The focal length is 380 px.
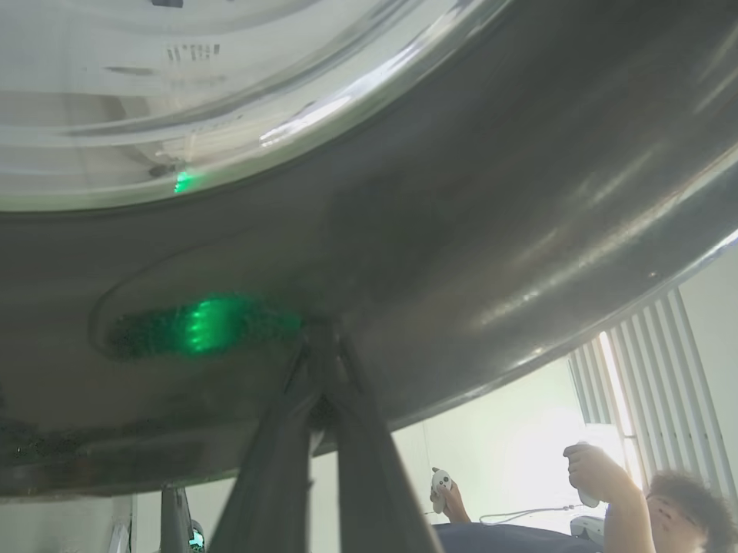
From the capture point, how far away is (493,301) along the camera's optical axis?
0.110 metres

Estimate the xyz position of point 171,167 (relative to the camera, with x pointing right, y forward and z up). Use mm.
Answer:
(-63, 113, 35)

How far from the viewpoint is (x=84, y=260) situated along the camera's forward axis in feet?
0.335

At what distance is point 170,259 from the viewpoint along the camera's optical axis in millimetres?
106

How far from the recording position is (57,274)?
100 mm

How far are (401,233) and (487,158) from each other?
3.4cm

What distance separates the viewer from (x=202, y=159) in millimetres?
115

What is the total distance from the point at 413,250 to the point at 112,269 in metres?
0.089

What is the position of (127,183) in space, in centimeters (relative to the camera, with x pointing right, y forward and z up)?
(-7.6, 11.0, 2.9)

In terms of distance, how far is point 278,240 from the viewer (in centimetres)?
11.1

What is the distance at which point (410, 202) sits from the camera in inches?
4.40

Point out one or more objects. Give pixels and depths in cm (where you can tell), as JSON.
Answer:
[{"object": "door", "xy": [456, 231], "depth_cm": 11.0}, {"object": "person", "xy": [610, 492]}]

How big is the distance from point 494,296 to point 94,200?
0.126 metres

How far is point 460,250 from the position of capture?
110 mm
